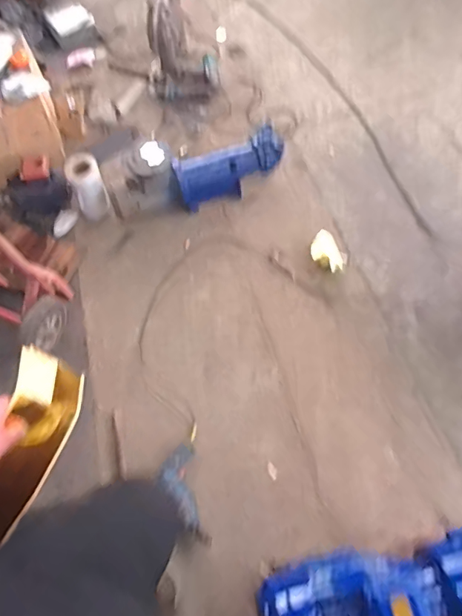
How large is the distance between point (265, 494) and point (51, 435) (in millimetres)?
841

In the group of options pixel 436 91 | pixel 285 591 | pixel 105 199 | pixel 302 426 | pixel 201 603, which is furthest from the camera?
pixel 436 91

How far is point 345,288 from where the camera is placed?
170.9cm

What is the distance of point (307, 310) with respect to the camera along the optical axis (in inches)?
67.36

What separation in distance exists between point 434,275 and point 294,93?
3.473 ft

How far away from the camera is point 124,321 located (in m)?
1.669

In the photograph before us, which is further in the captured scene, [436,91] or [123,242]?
[436,91]

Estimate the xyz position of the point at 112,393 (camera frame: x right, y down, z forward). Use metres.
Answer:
(-0.387, 0.269, 1.564)

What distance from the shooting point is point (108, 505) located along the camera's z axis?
749 millimetres

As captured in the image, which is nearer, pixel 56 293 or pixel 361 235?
pixel 56 293

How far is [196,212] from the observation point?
1804 millimetres

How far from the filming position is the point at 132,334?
1.654 metres

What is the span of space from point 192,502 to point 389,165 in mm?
1474

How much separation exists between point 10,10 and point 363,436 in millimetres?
2461

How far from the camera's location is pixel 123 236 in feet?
5.821

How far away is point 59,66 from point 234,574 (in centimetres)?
215.4

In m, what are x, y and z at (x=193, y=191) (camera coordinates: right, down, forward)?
(-0.148, -0.453, 1.785)

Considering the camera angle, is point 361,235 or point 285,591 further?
point 361,235

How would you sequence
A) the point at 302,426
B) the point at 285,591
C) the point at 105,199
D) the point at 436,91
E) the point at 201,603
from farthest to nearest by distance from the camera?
the point at 436,91 → the point at 105,199 → the point at 302,426 → the point at 201,603 → the point at 285,591

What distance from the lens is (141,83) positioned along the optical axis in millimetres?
2049

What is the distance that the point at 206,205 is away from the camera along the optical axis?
5.924ft

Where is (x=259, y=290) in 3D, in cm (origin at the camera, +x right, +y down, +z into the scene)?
(9.7, -6.7, 171.7)

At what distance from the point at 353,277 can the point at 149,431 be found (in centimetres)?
86.6
